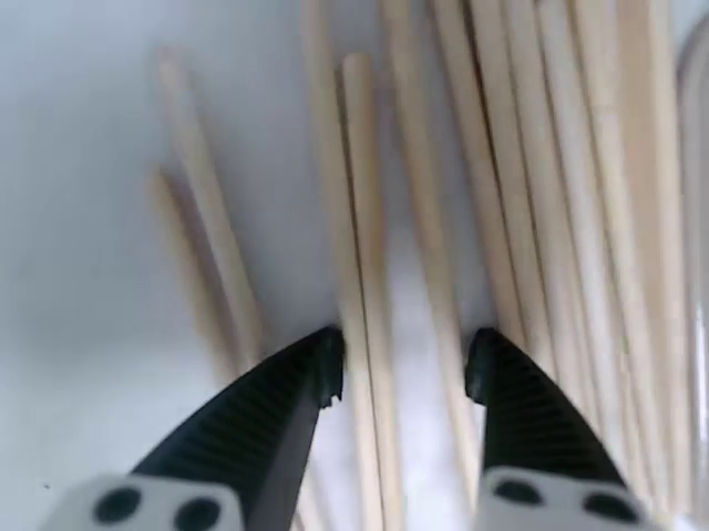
So how far away from us is the loose chopsticks near <360, 221> in this picture? 12.8 centimeters
what is distance of the surface at <443, 272> to the camera 13.4 centimeters
Does the surface at <229, 394> fall at a range of less than 22 centimeters from the camera? True or false? True
